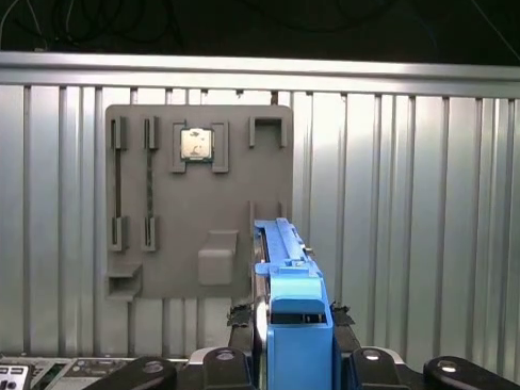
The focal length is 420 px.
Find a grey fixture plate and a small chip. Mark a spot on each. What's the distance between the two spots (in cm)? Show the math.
Grey fixture plate: at (197, 232), depth: about 47.4 cm
Small chip: at (194, 142), depth: about 45.9 cm
Offset across the image: about 10.1 cm
Depth offset = 47.4 - 45.9 = 1.5 cm
Distance = sqrt(offset across the image^2 + depth offset^2) = sqrt(10.1^2 + 1.5^2) = 10.2 cm
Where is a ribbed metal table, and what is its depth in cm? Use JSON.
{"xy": [437, 232], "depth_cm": 49.1}
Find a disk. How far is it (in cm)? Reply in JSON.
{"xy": [297, 343], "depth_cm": 13.2}
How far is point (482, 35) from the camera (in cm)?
131.6
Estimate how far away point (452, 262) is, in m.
0.493
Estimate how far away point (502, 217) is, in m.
0.494
